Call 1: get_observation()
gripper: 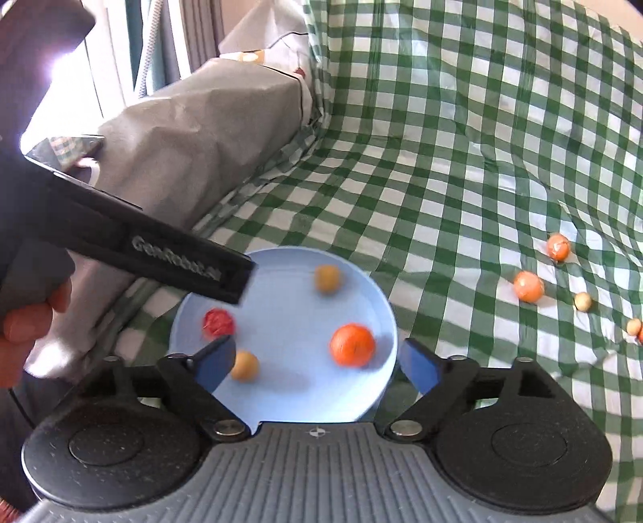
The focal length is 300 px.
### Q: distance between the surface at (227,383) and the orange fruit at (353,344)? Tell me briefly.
Straight line: 11.2 centimetres.

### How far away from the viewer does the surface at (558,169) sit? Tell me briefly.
Approximately 40.1 centimetres.

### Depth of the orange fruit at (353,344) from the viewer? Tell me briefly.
It's 23.2 centimetres away.

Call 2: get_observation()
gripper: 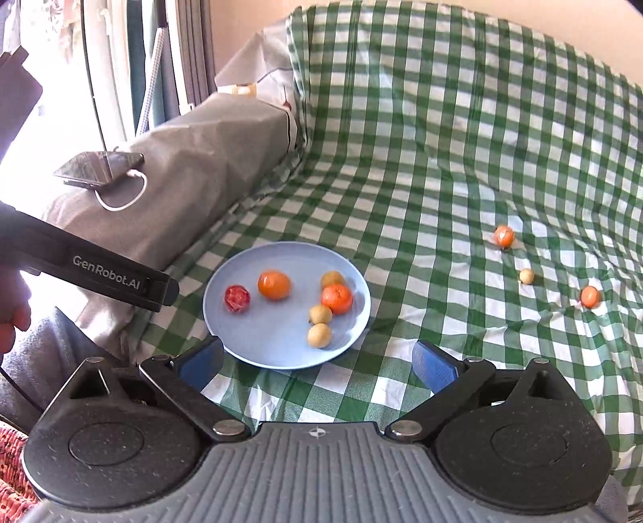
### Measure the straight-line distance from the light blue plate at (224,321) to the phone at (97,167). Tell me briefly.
Best guess: 26.9 centimetres.

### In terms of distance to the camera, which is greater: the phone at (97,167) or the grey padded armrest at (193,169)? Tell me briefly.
The farther one is the grey padded armrest.

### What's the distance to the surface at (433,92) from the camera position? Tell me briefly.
I'd say 54.8 centimetres.

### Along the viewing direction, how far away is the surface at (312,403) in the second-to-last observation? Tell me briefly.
That's 22.5 centimetres.

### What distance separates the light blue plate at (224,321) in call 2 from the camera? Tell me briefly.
33.5 centimetres.

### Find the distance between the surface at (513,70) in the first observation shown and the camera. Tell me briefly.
36.6 centimetres from the camera.

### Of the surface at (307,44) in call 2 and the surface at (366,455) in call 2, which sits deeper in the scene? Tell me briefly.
The surface at (307,44) in call 2 is further away.

